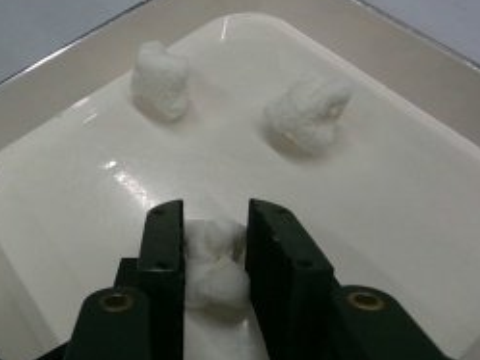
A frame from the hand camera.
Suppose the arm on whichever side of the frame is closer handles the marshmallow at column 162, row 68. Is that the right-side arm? no
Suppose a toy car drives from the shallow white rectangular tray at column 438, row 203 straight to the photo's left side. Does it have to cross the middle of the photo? yes
